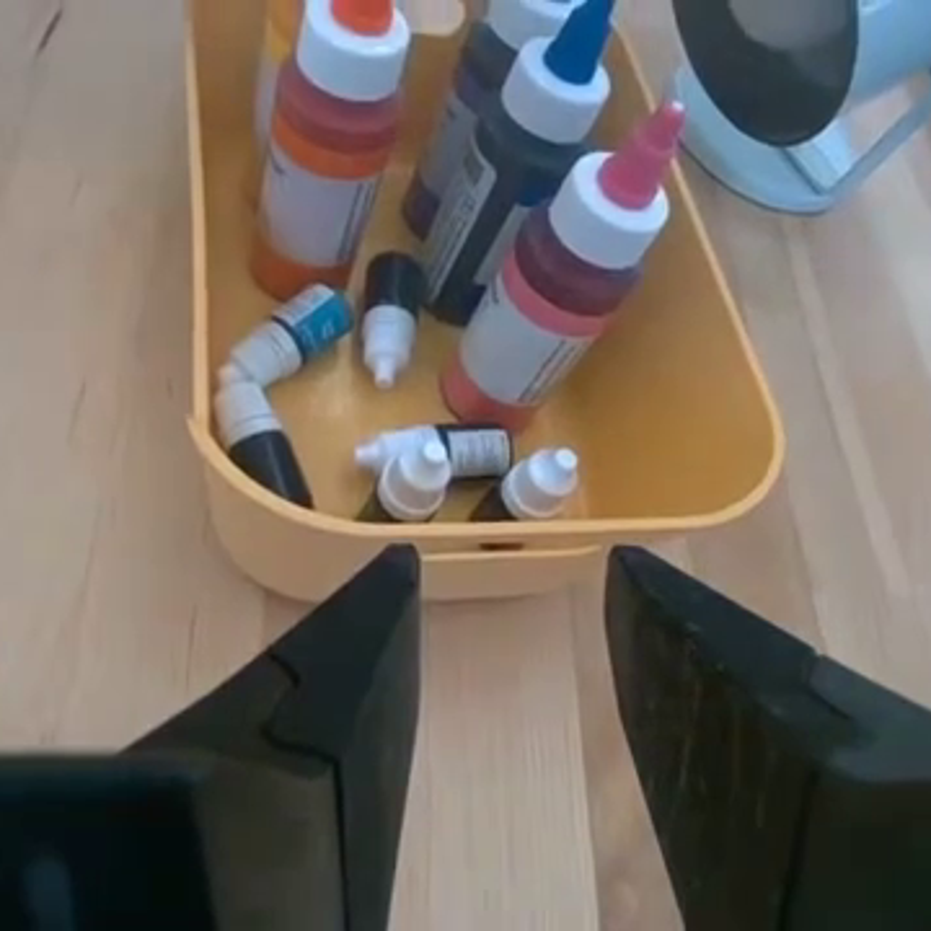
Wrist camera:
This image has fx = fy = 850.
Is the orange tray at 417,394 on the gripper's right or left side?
left
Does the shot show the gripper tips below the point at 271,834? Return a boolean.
false
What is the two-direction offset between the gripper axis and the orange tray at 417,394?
1.7 cm to the left, 2.1 cm down
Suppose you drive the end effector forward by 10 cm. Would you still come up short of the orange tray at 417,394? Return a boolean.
true
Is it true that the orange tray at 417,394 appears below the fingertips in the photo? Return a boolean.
false
